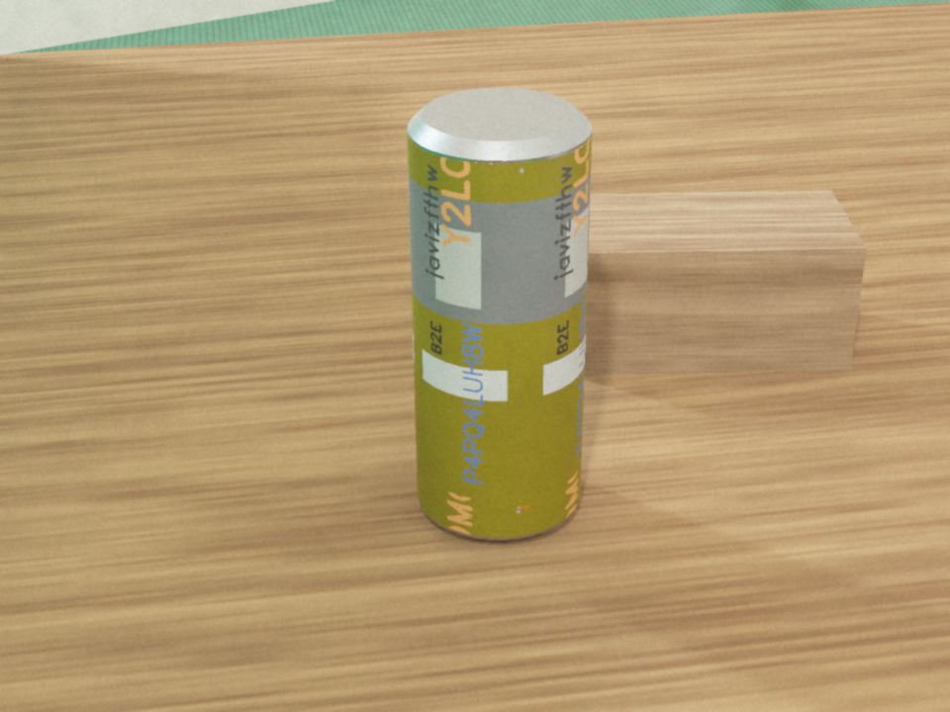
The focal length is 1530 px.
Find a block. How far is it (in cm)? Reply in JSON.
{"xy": [721, 283], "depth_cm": 56.0}
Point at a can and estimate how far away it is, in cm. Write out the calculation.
Pixel: (499, 309)
Edges: (499, 88), (499, 542)
Size in the image = 542 - 88 = 454 px
Real size ≈ 13.9 cm
Depth = focal length · real size / size in the image = 1530 · 13.9 / 454 = 46.8 cm
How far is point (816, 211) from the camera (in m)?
0.585
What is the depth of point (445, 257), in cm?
43.6
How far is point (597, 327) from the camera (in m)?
0.567
